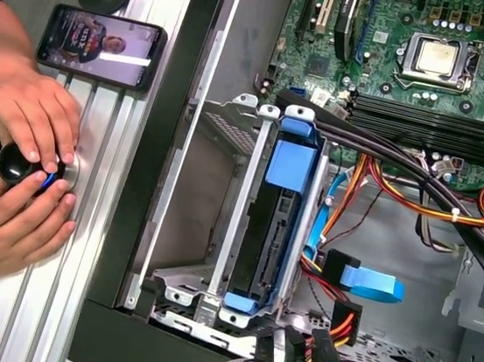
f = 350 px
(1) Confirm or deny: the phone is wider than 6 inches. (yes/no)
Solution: no
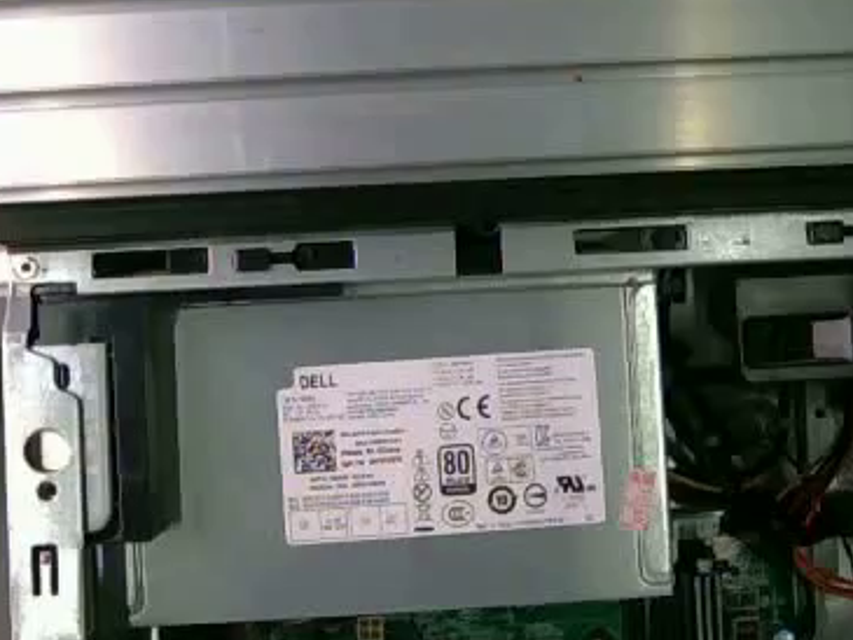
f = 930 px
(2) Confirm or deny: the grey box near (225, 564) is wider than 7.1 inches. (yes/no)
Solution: no
